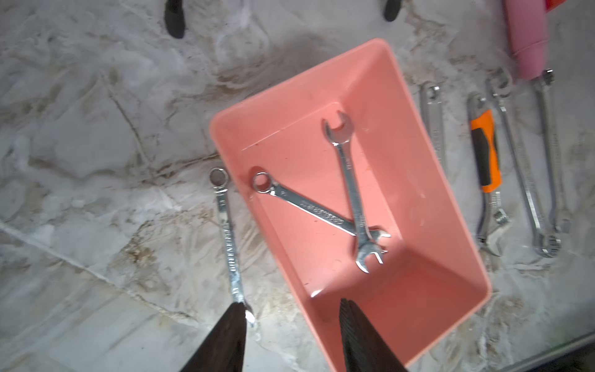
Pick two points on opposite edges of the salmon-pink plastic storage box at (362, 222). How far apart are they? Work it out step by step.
True size ~ 23.8 cm
Edges: (293, 77), (424, 351)
Apparent size = sqrt((424 - 293)**2 + (351 - 77)**2) = 304 px
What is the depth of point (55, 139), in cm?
19.2
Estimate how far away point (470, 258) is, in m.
0.183
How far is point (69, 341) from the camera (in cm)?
19.4
